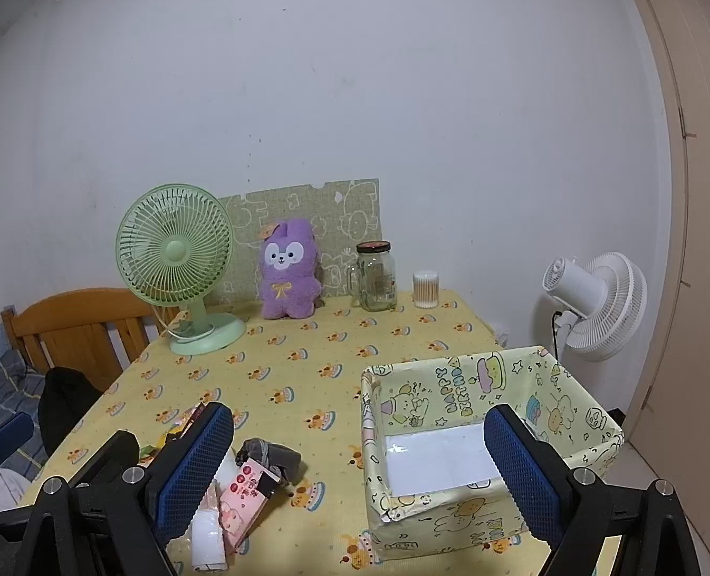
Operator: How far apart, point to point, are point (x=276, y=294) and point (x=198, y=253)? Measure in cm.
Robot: 21.2 cm.
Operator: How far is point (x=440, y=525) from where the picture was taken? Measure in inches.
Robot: 6.4 in.
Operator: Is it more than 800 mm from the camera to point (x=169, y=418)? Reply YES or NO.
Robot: NO.
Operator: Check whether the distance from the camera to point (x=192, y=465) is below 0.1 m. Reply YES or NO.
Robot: YES.
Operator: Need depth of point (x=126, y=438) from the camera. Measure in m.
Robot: 0.110 m.
